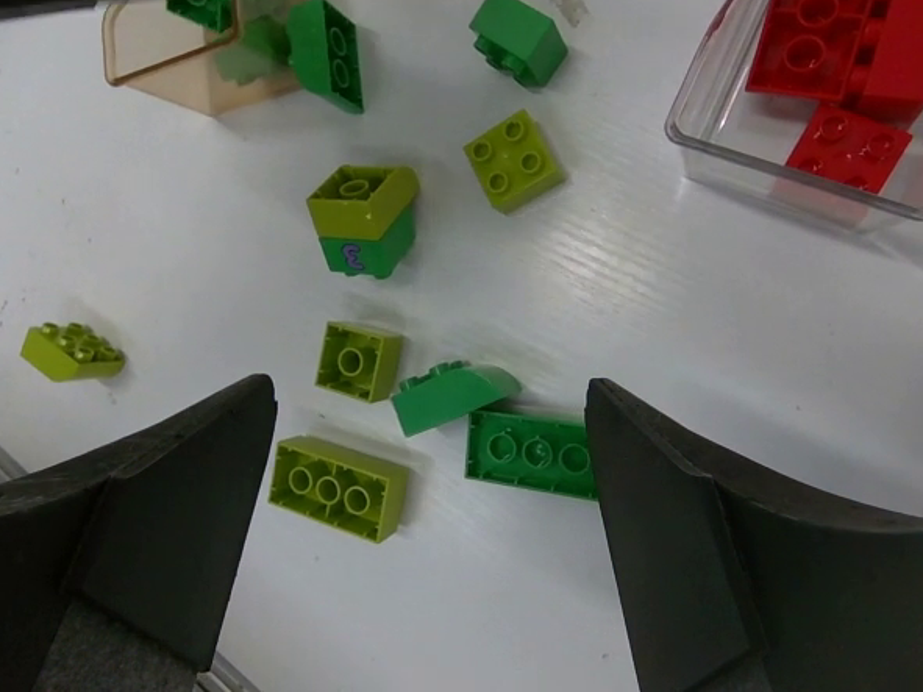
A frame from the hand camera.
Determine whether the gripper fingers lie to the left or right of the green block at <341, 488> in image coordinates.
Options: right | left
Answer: right
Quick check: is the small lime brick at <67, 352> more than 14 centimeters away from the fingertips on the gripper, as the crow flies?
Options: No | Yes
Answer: Yes
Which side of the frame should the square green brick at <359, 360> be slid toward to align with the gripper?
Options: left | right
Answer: right
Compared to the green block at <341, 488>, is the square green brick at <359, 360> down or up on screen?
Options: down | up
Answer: up
